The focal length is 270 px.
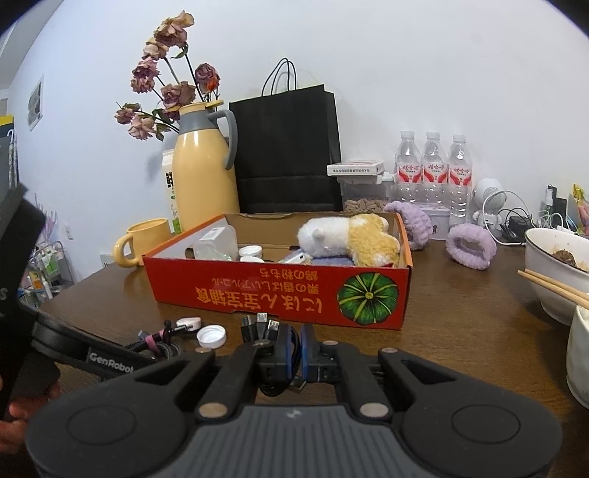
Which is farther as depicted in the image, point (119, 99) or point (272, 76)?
point (119, 99)

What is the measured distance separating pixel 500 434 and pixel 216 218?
515mm

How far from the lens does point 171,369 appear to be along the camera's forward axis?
0.07 m

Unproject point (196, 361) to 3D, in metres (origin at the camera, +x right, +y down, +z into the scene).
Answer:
(-0.031, 0.031, 0.079)

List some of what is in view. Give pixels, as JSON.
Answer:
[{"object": "clear plastic container", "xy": [217, 242]}]

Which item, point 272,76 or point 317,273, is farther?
point 272,76

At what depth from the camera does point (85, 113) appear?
0.87 m

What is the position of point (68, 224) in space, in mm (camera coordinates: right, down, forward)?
(-1393, -248, 1237)

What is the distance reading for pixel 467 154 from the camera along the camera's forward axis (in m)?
0.50

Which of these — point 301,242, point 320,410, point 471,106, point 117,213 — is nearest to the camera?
point 320,410

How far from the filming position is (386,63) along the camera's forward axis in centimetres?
50.4

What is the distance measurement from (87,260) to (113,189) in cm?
60.4

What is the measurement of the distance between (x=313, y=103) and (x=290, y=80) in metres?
0.18

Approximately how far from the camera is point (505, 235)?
50.4 cm

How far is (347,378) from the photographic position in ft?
0.24

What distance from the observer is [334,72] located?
0.56 metres

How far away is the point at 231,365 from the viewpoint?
79 millimetres

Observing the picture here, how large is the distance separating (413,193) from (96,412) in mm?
646
